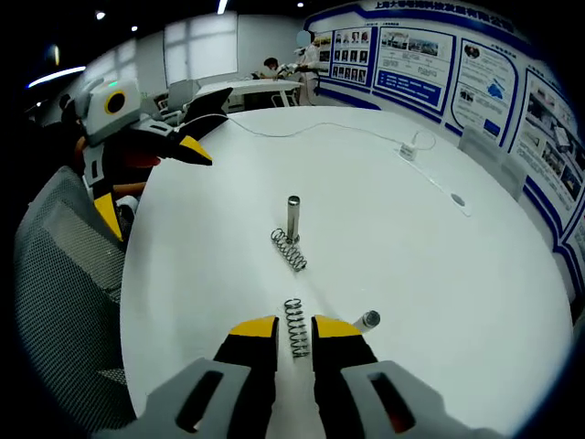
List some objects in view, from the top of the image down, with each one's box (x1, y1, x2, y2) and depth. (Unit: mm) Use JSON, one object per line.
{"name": "white desk", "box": [196, 79, 302, 107], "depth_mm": 1589}
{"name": "gray mesh chair", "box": [163, 80, 199, 126], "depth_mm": 1807}
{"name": "silver metal cylinder", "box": [287, 196, 300, 243], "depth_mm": 174}
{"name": "metal spring", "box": [271, 228, 307, 273], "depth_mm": 201}
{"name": "metal spring", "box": [284, 298, 310, 359], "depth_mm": 140}
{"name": "silver metal cylinder", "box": [354, 310, 380, 334], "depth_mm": 103}

